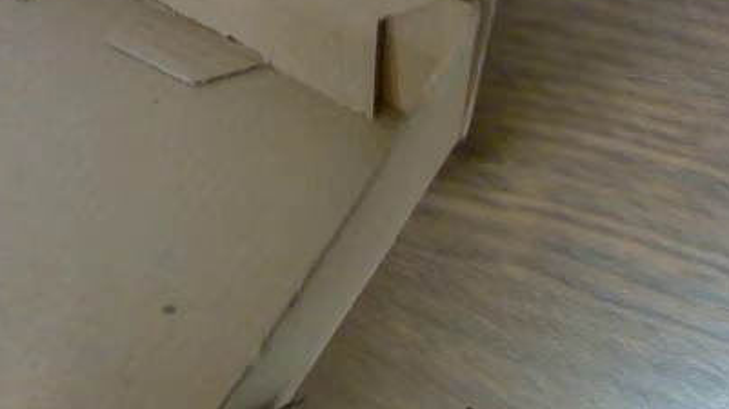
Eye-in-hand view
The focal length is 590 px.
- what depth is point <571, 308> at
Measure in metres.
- 0.137 m
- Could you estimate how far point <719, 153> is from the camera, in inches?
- 4.8 in
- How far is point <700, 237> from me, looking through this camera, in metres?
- 0.125 m
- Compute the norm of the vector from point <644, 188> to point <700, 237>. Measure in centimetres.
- 1.6 cm
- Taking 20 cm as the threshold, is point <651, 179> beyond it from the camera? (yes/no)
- No
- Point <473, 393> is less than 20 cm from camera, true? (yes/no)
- Yes
